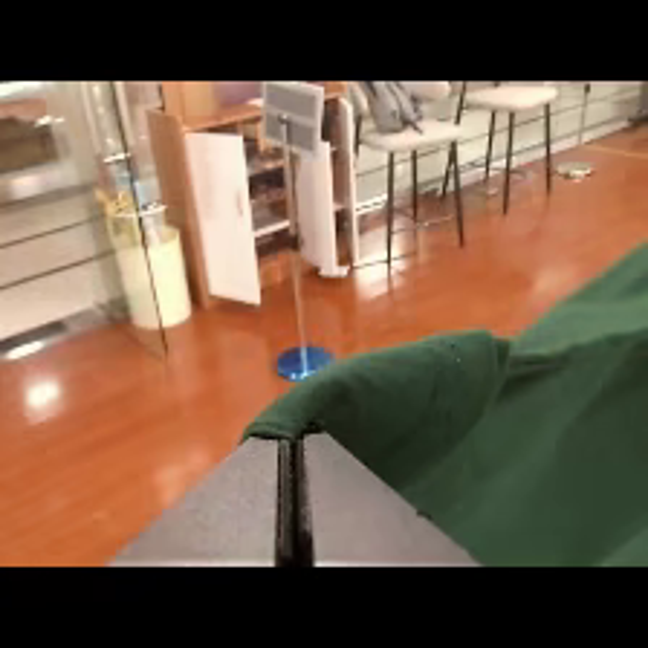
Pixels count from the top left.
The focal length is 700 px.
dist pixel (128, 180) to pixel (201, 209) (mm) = 354
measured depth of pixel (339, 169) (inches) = 115.2
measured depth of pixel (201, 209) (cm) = 262.4
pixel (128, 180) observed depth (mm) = 2336
